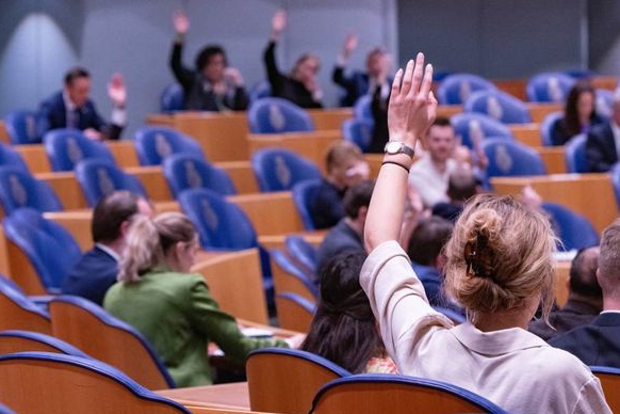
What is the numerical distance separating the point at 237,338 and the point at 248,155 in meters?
9.83

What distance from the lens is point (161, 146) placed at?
13.8 metres

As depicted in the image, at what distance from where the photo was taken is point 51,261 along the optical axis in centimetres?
910

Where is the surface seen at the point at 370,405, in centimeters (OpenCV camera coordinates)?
(10, 32, 300)

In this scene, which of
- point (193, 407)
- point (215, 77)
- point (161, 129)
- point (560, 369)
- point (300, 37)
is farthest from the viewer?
point (300, 37)

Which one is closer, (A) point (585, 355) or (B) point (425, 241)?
(A) point (585, 355)

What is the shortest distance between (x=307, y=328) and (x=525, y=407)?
15.6 feet

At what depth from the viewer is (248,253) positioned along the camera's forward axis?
8.56 m

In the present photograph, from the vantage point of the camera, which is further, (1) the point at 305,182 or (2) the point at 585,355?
(1) the point at 305,182

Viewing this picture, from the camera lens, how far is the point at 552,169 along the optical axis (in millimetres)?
13646

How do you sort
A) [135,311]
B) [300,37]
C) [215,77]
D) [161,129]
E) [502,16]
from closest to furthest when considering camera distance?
[135,311]
[161,129]
[215,77]
[300,37]
[502,16]

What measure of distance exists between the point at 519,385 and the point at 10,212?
7974mm

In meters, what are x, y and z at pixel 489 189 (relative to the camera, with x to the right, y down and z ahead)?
(1.19, -0.12, 12.21)

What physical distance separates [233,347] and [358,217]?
5.93 feet

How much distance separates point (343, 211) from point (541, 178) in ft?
5.77

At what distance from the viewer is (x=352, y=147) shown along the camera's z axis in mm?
10350

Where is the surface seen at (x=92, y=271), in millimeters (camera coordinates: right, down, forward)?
(-853, 253, 7268)

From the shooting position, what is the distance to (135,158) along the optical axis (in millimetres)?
14787

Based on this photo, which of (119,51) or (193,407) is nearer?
(193,407)

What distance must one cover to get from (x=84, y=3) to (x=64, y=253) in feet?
31.1

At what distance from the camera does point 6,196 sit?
35.7 ft

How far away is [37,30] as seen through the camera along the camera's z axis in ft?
63.7

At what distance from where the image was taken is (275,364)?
421 cm
